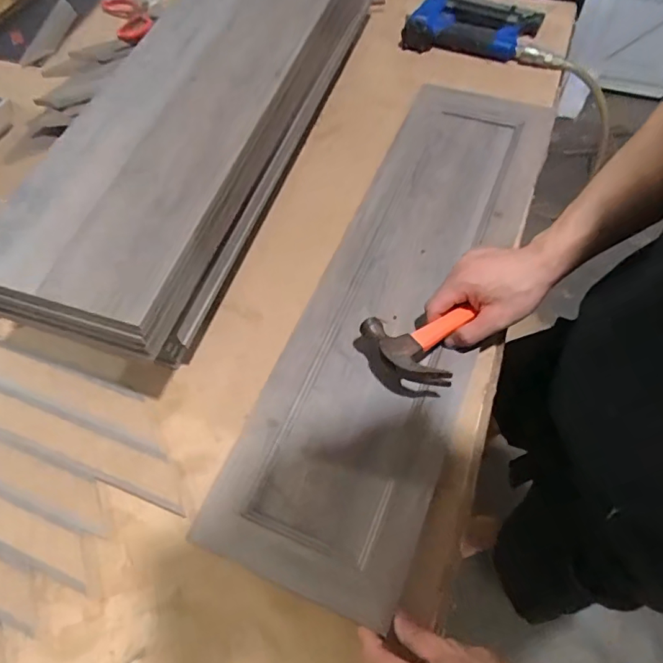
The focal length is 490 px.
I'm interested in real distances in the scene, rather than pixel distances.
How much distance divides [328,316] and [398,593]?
0.281 meters

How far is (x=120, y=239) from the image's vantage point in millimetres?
430

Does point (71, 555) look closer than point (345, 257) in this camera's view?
Yes

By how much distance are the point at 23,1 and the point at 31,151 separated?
35.7 centimetres

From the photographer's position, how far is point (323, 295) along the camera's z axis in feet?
1.837

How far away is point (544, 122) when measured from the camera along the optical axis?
2.178 feet

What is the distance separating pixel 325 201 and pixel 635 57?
1.489 metres

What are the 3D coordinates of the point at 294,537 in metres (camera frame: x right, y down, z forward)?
(-0.033, 0.187, 0.447)

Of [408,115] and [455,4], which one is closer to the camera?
[408,115]

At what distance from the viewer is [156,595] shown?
0.441 meters

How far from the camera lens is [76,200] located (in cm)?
47.2

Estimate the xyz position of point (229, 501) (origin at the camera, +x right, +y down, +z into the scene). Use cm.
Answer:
(-9.7, 16.1, 46.7)

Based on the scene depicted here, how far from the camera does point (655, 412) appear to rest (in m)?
0.468

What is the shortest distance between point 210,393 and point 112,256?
7.14 inches

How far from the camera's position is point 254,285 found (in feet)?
1.988

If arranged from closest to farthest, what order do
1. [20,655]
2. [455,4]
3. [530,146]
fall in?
1. [20,655]
2. [530,146]
3. [455,4]

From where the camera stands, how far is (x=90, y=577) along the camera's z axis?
45.1cm

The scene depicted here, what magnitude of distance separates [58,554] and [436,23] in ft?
2.922

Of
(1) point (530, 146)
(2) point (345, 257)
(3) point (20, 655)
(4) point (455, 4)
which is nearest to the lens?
(3) point (20, 655)

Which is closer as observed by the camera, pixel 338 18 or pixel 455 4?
pixel 338 18

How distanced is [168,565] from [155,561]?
0.045 ft

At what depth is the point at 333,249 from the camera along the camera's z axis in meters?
0.646

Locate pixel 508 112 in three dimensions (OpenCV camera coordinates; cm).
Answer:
(24.8, -30.7, 69.0)
